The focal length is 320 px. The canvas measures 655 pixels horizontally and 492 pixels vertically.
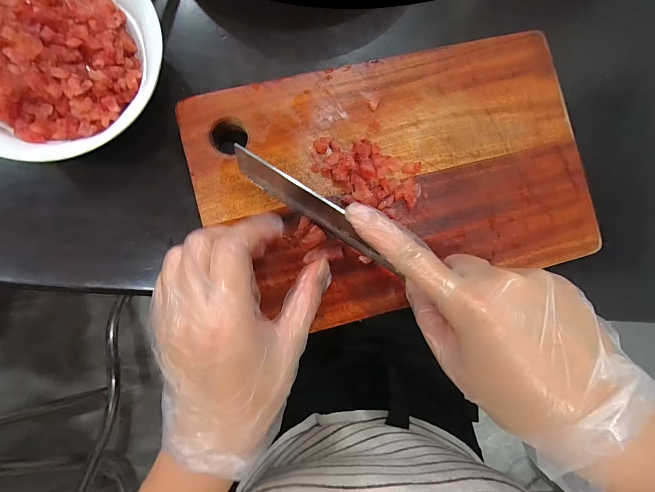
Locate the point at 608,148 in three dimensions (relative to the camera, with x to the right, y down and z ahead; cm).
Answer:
(104.9, -36.5, 118.4)

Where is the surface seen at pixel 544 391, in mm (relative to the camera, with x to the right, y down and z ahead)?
(98, 66, 144)

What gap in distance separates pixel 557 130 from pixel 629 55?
3.977ft

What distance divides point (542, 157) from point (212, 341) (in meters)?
0.274

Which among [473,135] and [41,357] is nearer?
[473,135]

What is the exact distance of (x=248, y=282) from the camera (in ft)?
0.567

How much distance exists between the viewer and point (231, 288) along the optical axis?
0.544 feet

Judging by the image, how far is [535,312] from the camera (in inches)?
6.02

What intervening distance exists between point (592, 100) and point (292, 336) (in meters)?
1.552

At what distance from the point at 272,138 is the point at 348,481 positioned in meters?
0.240

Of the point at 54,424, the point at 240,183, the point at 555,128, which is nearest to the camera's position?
the point at 240,183

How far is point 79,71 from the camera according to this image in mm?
204

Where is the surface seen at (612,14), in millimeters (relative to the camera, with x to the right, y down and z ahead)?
(960, -781, 1069)

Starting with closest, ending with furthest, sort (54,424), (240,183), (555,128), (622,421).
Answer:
(622,421) → (240,183) → (555,128) → (54,424)

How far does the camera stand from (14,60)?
0.182 meters

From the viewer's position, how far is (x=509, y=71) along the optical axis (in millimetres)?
251

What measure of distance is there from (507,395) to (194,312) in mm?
161

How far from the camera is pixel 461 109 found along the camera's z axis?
0.813ft

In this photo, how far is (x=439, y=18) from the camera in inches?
56.11

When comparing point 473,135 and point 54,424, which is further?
point 54,424

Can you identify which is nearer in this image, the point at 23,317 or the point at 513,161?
the point at 513,161

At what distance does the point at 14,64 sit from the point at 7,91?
24mm

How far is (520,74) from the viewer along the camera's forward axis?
0.252 meters
